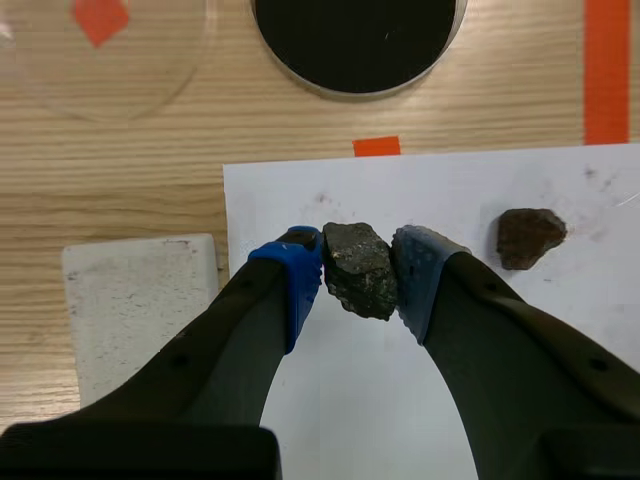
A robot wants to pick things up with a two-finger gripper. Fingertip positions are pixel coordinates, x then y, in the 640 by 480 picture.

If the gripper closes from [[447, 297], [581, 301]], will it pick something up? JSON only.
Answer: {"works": false, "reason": "misses"}

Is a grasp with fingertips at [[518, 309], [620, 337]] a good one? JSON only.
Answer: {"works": false, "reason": "misses"}

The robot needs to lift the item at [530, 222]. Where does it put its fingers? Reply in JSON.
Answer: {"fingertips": [[514, 292], [528, 183]]}

